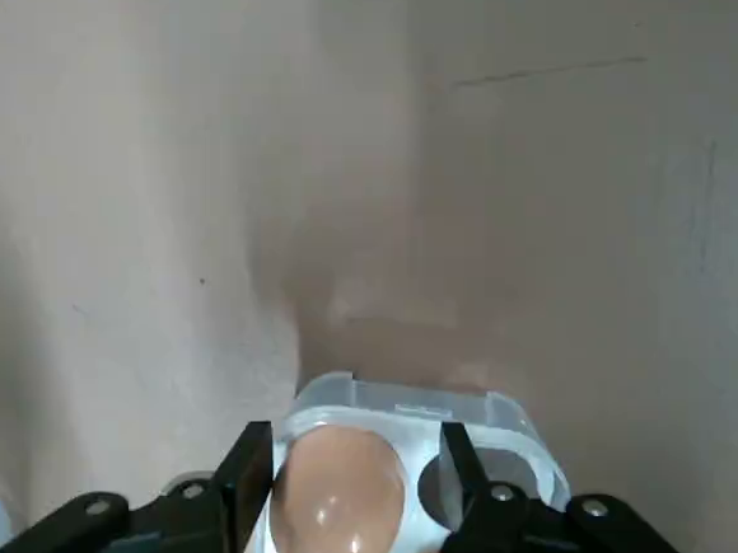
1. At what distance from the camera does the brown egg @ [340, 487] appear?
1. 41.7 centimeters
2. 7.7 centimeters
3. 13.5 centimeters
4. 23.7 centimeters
3.
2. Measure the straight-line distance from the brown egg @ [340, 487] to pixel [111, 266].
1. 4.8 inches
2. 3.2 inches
1.
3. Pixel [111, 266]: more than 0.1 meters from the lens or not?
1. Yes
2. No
1.
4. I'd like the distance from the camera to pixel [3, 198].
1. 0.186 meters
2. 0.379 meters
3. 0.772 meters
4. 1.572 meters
1.
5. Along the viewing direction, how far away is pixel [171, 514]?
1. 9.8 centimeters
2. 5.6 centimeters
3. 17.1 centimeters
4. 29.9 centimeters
1.
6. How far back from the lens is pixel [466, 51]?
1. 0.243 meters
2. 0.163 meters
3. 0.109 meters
2.
